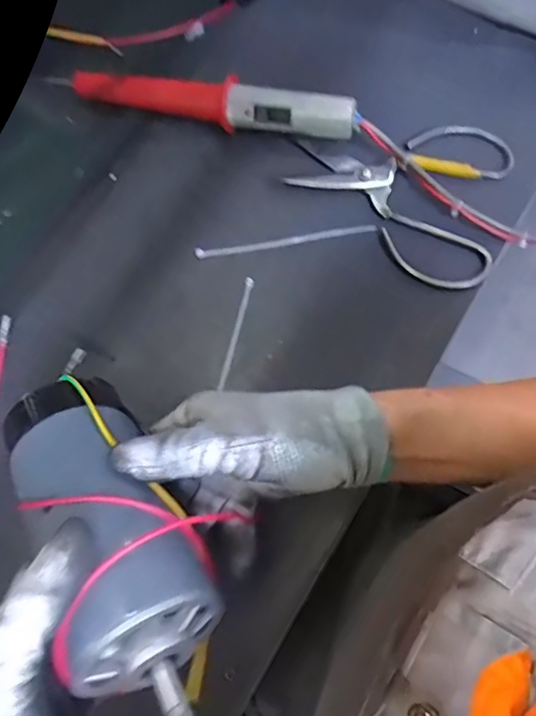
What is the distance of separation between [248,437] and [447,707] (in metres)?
0.136

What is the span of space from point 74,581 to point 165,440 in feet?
0.248

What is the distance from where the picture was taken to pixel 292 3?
20.18 inches

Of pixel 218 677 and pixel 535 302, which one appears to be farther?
pixel 535 302

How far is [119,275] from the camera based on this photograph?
0.442 m

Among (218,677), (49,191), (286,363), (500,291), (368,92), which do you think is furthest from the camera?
(500,291)

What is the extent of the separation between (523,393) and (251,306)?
20.6cm

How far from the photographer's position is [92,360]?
1.357 ft

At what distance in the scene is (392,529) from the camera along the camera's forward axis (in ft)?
1.269

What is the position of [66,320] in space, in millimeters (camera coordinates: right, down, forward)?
(-163, -30, 429)

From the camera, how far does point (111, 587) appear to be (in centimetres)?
24.7

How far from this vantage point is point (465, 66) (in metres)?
0.496

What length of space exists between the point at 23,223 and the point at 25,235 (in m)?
0.011

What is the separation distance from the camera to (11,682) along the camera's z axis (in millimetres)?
203

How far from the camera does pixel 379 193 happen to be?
44.4 cm

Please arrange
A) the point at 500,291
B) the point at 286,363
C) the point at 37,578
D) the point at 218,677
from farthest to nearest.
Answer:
1. the point at 500,291
2. the point at 286,363
3. the point at 218,677
4. the point at 37,578

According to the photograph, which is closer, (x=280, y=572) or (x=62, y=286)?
(x=280, y=572)

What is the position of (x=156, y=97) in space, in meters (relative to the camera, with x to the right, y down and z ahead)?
(-0.097, -0.224, 0.458)

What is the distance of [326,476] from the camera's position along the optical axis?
0.287 meters

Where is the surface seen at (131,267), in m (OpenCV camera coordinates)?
(-0.114, -0.076, 0.443)

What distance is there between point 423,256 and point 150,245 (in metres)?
0.225

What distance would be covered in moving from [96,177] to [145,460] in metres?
0.302

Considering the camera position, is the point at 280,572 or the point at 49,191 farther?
the point at 49,191
